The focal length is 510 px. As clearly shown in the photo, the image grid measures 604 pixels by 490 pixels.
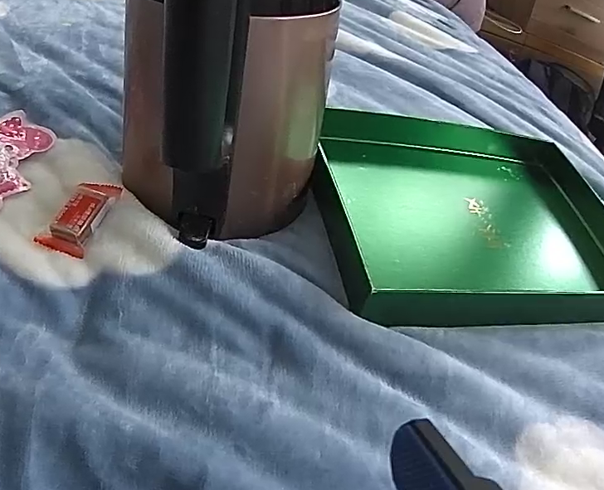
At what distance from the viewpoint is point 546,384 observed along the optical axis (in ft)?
0.99

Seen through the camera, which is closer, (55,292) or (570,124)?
(55,292)

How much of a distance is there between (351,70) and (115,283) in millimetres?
410

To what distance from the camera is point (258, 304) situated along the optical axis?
0.958 ft

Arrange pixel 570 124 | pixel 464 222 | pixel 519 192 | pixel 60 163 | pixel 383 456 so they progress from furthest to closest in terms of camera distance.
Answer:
pixel 570 124 > pixel 519 192 > pixel 464 222 > pixel 60 163 > pixel 383 456

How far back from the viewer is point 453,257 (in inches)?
14.96

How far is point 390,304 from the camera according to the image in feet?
0.98

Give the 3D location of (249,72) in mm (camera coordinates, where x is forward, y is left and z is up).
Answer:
(269, 26, 94)

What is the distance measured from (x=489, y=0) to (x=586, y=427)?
196.9 centimetres

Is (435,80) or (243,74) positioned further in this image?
(435,80)

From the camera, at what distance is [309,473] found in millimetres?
219

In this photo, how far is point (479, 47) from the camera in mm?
879

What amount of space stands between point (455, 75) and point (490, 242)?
1.172 ft

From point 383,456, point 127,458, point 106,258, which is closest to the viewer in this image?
point 127,458

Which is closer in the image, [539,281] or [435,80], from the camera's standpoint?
[539,281]

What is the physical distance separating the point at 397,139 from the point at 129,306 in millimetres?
312

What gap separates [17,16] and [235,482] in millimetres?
648

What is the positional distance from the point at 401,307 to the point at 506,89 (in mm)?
545

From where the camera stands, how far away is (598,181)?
0.54m

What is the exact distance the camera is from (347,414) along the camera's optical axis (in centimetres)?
25.3

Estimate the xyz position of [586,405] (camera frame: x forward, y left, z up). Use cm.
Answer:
(29.6, -19.9, -10.0)

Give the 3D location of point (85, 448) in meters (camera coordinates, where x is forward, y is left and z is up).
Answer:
(0.201, 0.094, -0.092)

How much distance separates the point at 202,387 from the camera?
0.24 m
